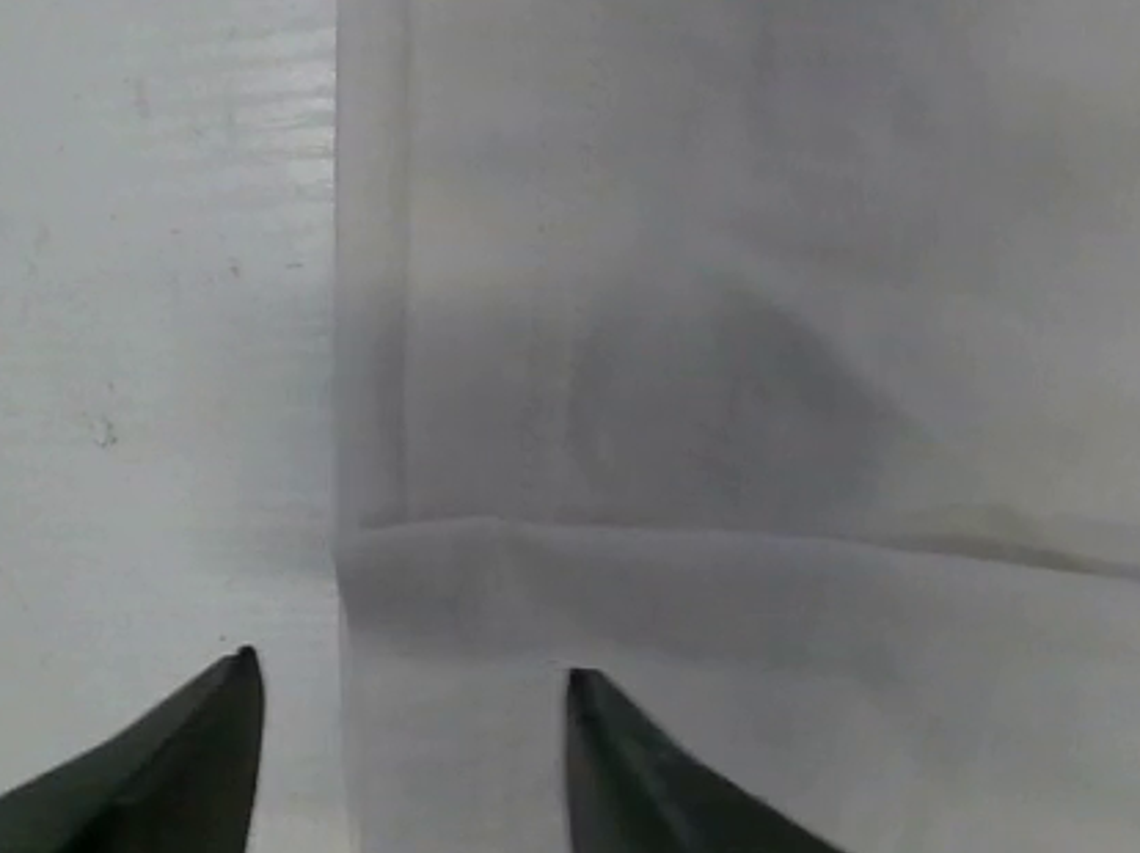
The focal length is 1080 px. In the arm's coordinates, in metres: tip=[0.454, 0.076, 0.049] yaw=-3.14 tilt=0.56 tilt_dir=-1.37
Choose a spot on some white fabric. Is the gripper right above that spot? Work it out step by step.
White fabric: pixel (841, 271)
Spot straight below the gripper: (448, 598)
Gap right in the picture ≈ 0.057 m
Gap up in the picture ≈ 0.055 m
Picture right, in the arm's axes = (cos(yaw), sin(yaw)) = (cos(-3.14), sin(-3.14)) = (-1.000, -0.002)
Picture up, in the arm's axes = (-sin(yaw), cos(yaw)) = (0.002, -1.000)
Move = gap right * picture right + gap up * picture up = 0.057 * (-1.000, -0.002) + 0.055 * (0.002, -1.000) = (-0.057, -0.055) m
New position = tip + move = (0.454, 0.076) + (-0.057, -0.055) = (0.397, 0.021) m
Length of the move = sqrt((-0.057)^2 + (-0.055)^2) = 0.079 m
Lined up (within 0.02 m)? 0.079 >= 0.02, so no
